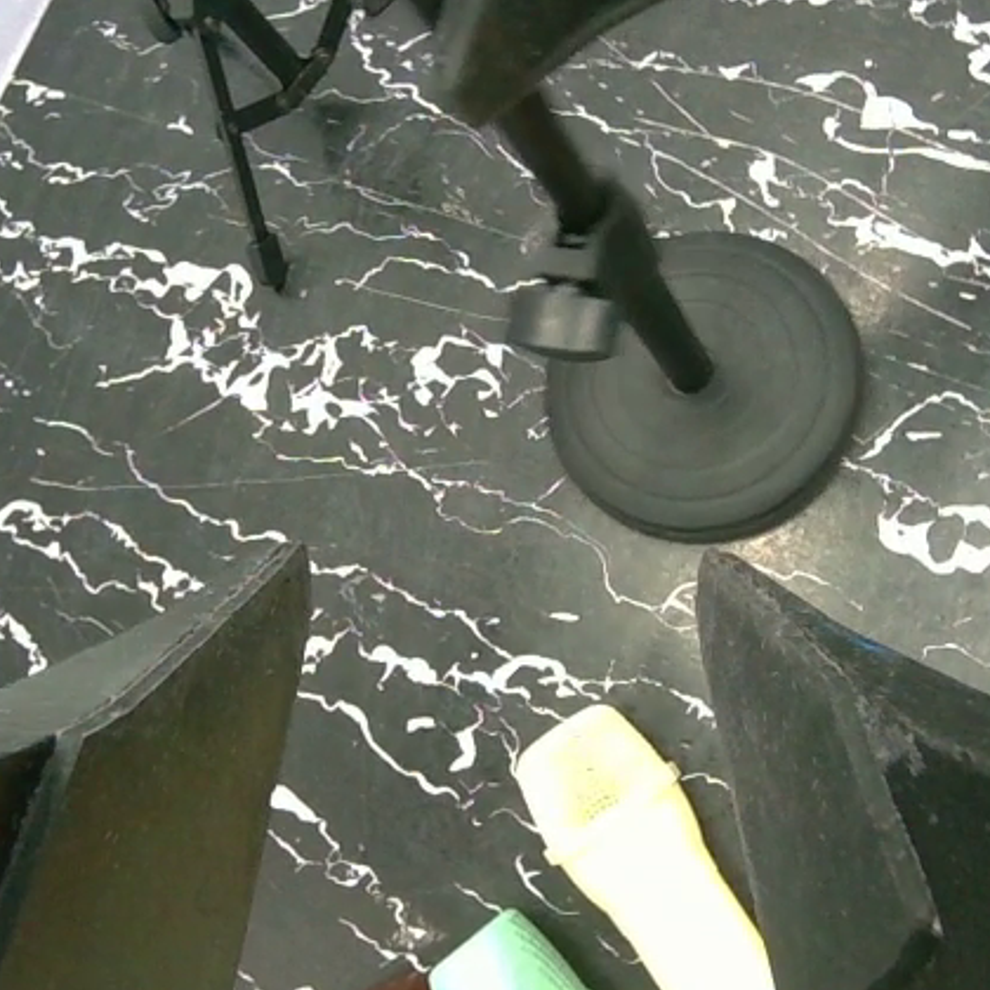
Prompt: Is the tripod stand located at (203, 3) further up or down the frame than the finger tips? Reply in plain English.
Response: In the frame, the tripod stand located at (203, 3) appears further up.

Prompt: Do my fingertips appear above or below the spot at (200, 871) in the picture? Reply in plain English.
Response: The fingertips appear above the spot at (200, 871) in the picture.

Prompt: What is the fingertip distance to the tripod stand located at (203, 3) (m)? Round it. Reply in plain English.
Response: The gap from the gripper tips to the tripod stand located at (203, 3) is around 0.30 m.

